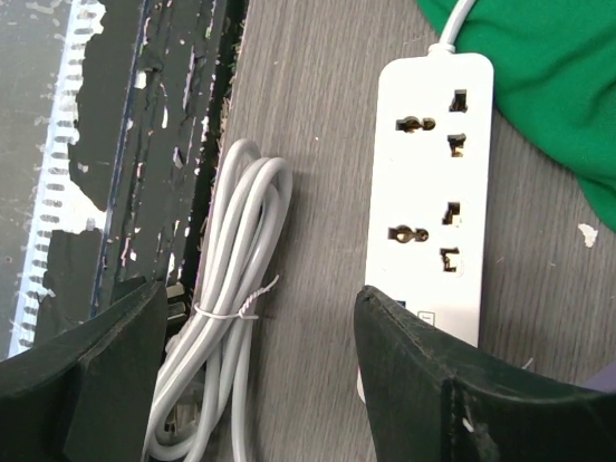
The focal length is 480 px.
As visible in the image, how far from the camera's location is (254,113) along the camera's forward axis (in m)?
0.279

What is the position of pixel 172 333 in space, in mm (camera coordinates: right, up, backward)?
(-77, -58, -267)

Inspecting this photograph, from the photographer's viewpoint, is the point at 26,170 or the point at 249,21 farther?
the point at 26,170

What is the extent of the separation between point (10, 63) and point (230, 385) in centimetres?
28.9

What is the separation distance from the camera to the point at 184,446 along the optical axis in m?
0.244

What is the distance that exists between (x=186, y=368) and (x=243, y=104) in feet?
0.499

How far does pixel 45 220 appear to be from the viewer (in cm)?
31.6

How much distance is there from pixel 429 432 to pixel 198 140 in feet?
0.791

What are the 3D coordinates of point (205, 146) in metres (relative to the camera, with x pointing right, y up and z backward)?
(-0.062, 0.051, -0.288)

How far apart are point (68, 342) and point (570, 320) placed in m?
0.209

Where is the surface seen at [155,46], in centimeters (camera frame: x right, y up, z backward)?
(-9.8, 11.9, -30.3)

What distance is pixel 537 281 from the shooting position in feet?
0.745

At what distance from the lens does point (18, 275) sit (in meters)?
0.319

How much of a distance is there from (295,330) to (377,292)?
0.433 feet

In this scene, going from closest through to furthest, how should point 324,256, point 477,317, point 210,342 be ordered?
1. point 477,317
2. point 210,342
3. point 324,256

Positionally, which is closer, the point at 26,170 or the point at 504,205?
the point at 504,205

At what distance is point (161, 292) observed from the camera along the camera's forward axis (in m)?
0.139

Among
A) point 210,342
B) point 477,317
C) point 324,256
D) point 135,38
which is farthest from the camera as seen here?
point 135,38

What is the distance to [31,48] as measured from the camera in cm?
33.4

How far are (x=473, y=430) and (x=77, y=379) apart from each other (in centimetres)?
6.3

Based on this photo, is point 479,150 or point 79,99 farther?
point 79,99

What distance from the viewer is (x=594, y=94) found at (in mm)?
201

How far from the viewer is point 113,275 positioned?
0.296 m
